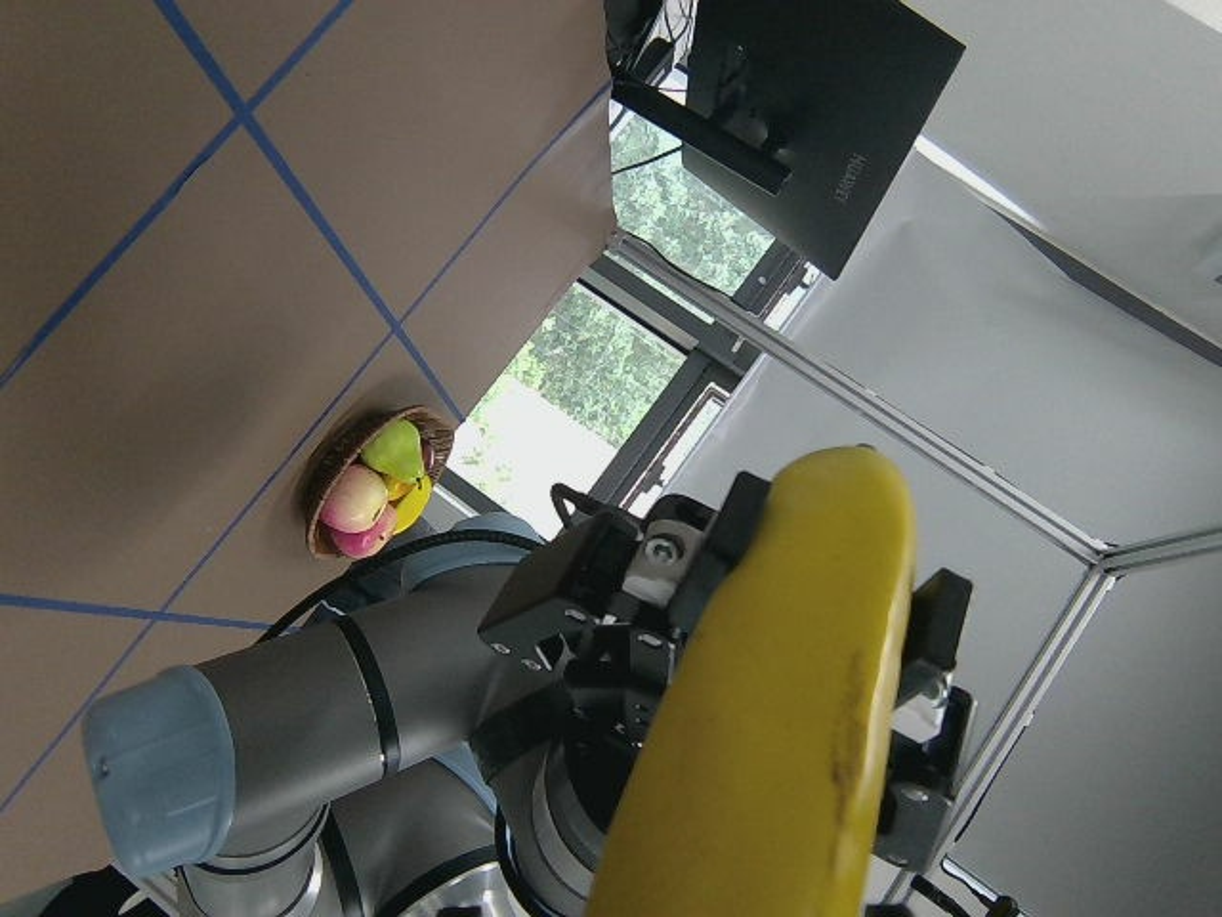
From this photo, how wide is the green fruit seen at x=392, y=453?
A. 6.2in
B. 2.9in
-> B.
